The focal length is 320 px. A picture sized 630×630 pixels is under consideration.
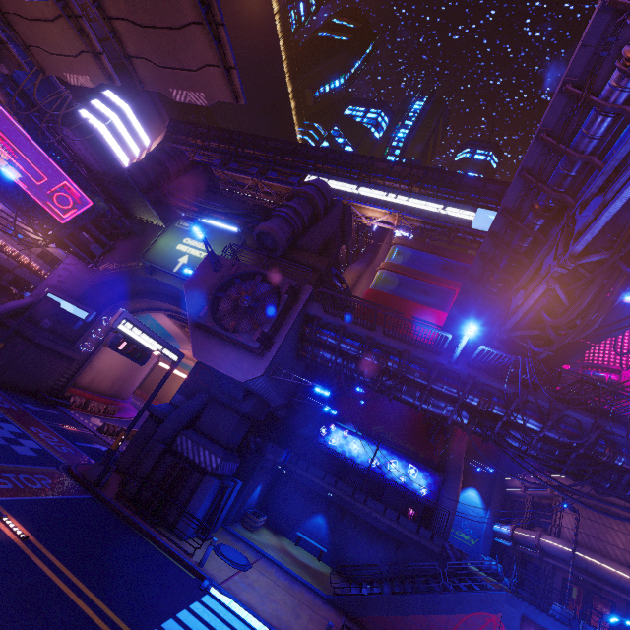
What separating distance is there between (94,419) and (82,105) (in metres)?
43.7

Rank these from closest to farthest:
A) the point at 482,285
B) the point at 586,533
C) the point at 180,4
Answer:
the point at 180,4 < the point at 482,285 < the point at 586,533

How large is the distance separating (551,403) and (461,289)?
32.4ft

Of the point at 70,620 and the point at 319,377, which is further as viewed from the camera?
the point at 319,377

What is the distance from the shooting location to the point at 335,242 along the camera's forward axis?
2895cm

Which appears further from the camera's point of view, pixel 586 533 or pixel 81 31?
pixel 586 533

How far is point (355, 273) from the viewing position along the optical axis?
165 ft

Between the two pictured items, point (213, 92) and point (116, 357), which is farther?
point (116, 357)

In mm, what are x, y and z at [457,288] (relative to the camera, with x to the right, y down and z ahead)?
(17794, -3263, 39406)

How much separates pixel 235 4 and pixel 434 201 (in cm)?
5921

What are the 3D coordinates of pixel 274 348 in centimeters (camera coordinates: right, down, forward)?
(-206, 171, 1586)

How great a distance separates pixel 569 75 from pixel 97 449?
97.4 ft

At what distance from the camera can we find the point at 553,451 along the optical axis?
47.2 feet

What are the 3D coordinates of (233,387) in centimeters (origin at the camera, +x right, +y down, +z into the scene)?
(-454, 404, 1761)

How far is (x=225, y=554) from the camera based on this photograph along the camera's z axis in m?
15.1

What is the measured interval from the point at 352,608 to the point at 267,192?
60224 millimetres

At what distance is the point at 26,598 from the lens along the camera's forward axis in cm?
763

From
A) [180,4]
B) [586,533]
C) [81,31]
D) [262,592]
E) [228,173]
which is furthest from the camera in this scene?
[228,173]

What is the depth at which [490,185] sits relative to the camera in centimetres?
4244

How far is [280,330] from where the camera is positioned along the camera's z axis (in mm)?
16328

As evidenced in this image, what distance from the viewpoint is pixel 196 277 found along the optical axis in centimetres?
1881

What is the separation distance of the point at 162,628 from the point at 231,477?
927 cm

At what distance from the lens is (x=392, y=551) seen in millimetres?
22141
